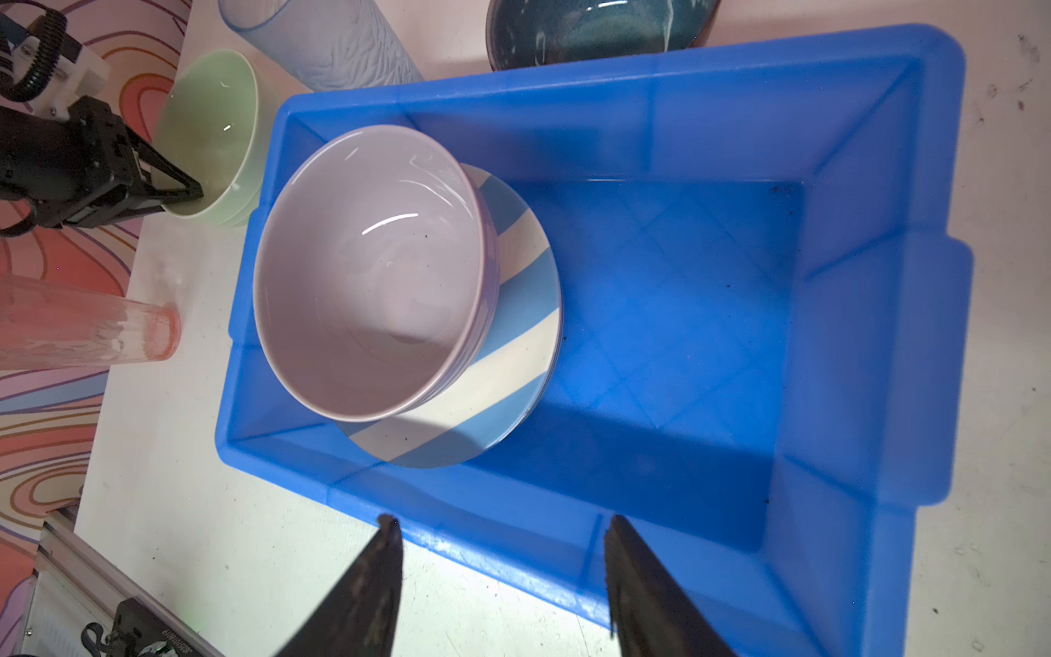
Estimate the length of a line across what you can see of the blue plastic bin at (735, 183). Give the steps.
Actual size ≈ 24.0 cm
Edges: (567, 609), (624, 58)
Size in pixels = √((624 - 567)² + (609 - 58)²) = 554 px
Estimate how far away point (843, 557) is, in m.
0.144
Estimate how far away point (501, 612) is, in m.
0.270
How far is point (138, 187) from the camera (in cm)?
30.9
